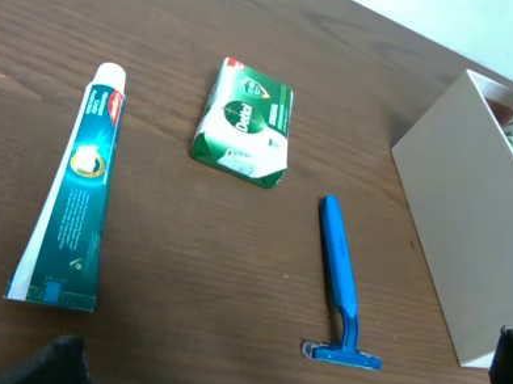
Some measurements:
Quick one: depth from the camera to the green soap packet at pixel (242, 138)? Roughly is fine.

25cm

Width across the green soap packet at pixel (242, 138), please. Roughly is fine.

5cm

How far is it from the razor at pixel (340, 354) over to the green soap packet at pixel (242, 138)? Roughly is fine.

13cm

